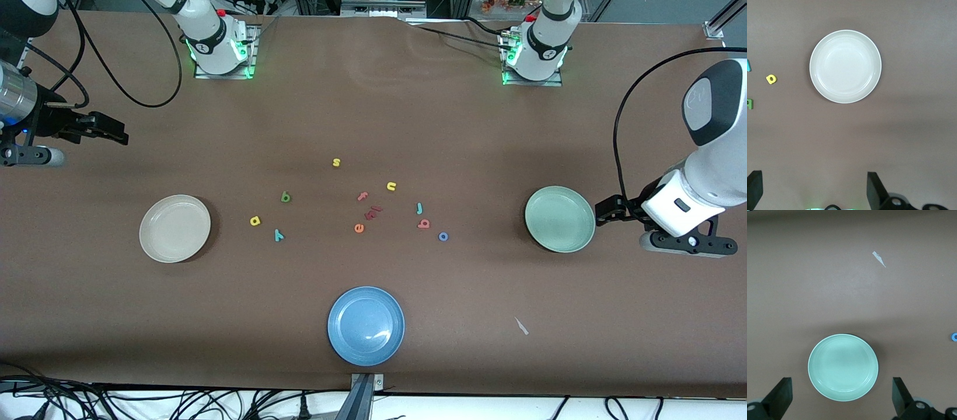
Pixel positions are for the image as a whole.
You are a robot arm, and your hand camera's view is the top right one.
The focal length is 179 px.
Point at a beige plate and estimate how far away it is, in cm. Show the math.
Position in the image: (845, 66)
Edge pixels: (845, 29), (845, 103)
Span in pixels = 103 - 29 = 74 px
Real span ≈ 20.0 cm
Distance from the camera = focal length · real span / span in pixels = 179 · 20.0 / 74 = 48.4 cm
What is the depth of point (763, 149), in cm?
59.9
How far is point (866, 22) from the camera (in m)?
0.475
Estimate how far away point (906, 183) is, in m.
0.620
